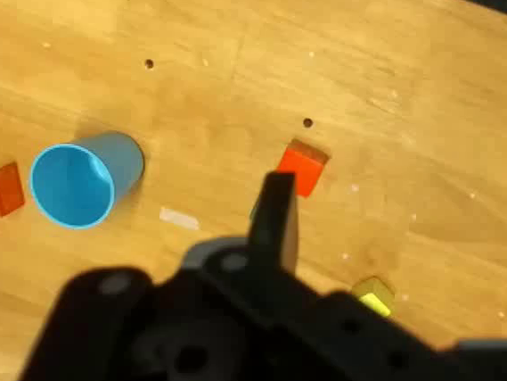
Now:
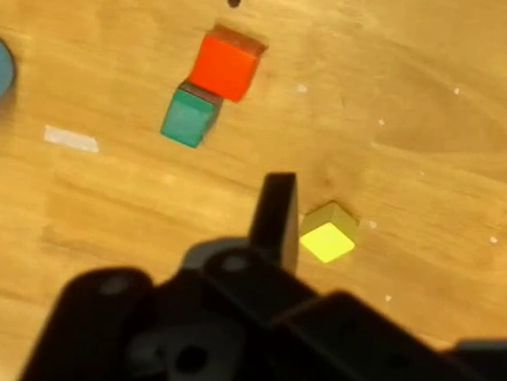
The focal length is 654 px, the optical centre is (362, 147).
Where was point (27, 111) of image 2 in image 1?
[149, 196]
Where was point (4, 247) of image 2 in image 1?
hidden
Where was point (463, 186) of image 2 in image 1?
[477, 269]
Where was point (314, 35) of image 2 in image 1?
[365, 149]
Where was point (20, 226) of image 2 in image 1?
hidden
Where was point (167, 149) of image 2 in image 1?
hidden
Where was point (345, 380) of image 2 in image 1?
on the gripper
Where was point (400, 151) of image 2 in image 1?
[428, 239]
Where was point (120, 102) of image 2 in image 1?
[218, 192]
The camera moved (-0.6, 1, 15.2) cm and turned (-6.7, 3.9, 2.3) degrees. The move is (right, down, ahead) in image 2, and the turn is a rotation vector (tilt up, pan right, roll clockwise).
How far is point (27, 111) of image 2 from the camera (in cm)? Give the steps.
Same point in image 1: (149, 196)
Lens distortion: small
Without the rotation = (149, 196) rotated by (6.7, -3.9, -2.3) degrees = (100, 129)
Parallax in x = 100 − 27 = 73 px
Pixels from centre = 100 − 362 = -262 px
Depth = (focal length × move right − pixels from centre × move ahead) / parallax = (654 × (-0.6) − (-262) × 15.2) / 73 = (-392.4 − (-3982.4)) / 73 = 3590 / 73 = 49.2 cm
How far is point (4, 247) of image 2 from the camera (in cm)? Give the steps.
Same point in image 1: hidden, so can't triangulate
Depth by eye ≈ 54.4 cm
